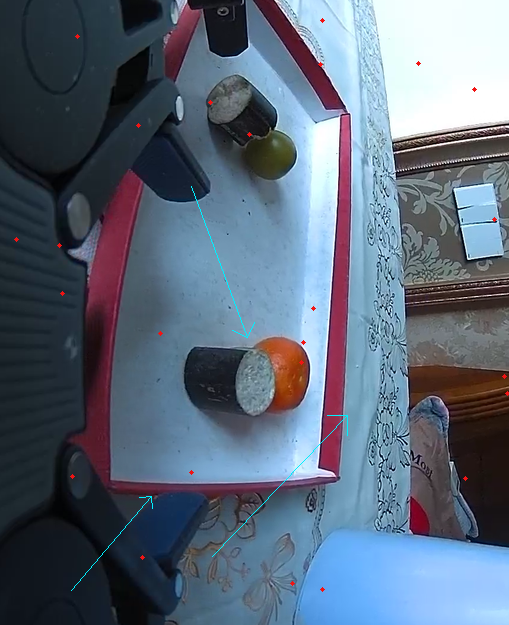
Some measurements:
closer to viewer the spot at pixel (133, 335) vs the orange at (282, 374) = The spot at pixel (133, 335).
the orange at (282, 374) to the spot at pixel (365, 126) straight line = 402 mm.
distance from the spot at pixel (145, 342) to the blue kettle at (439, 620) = 265 mm.
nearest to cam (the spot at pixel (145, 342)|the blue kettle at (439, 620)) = The spot at pixel (145, 342).
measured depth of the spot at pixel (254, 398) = 207 mm.
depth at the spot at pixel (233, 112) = 238 mm.
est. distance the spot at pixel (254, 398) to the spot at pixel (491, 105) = 854 mm.
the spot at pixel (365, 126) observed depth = 510 mm.
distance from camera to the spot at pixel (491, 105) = 739 mm.
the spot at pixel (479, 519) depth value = 1313 mm.
